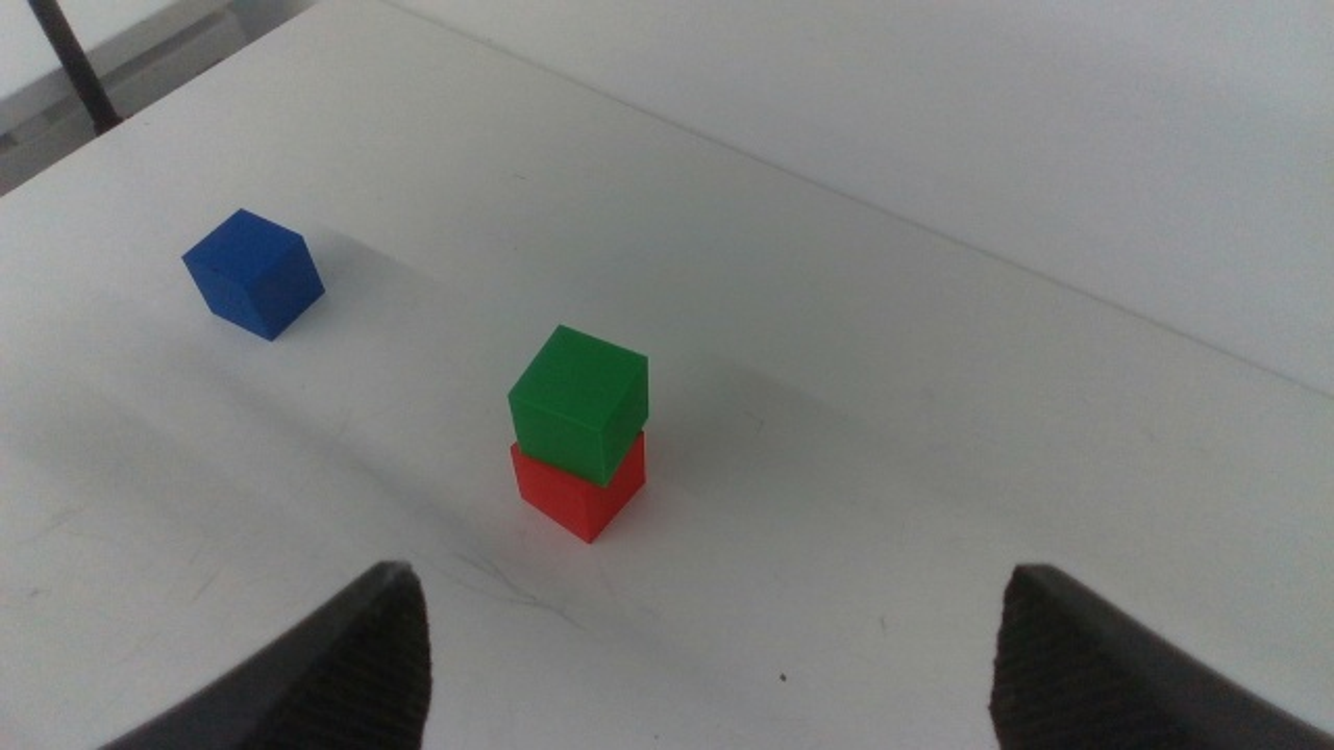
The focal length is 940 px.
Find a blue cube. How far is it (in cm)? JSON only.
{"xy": [253, 267], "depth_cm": 55.2}
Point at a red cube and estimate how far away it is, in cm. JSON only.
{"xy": [580, 503], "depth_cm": 47.6}
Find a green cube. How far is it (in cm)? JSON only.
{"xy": [580, 388], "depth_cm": 43.9}
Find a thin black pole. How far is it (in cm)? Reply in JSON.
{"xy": [57, 34], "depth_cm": 71.8}
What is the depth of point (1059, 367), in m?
0.591
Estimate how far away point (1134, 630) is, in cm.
9.8
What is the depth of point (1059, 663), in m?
0.102
